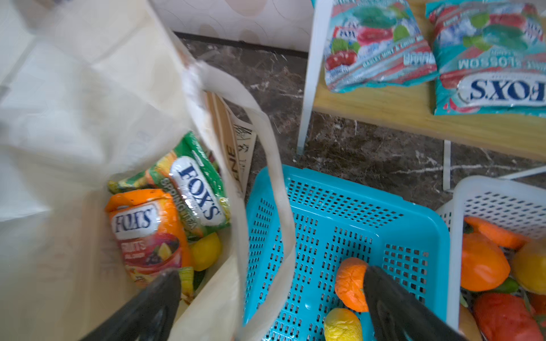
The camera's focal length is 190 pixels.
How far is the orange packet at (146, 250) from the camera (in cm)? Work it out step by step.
True span ≈ 8.4 cm
Endpoints: (123, 259), (185, 236)
Span in the image = √((185 − 123)² + (259 − 236)²) = 66 px
Distance = focal length × true span / span in the image = 190 × 8.4 / 66 = 24.2 cm
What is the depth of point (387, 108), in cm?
22.9
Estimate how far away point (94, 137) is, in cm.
23.0
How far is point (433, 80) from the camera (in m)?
0.232
